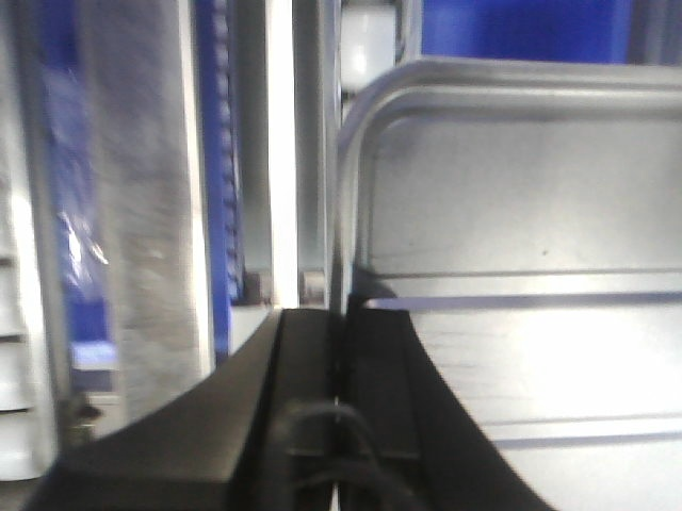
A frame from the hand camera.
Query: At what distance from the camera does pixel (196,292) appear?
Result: ~21.4 cm
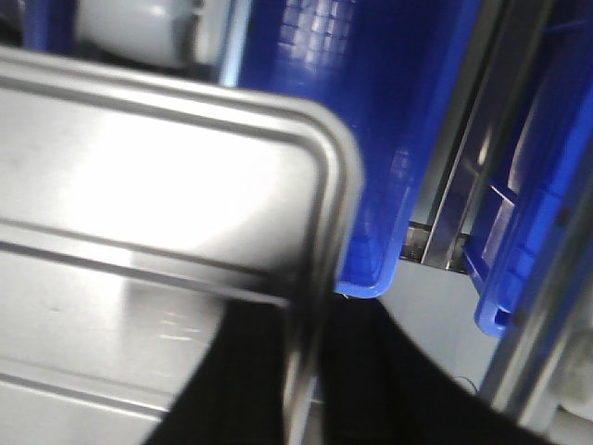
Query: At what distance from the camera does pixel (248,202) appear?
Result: ~10.7 cm
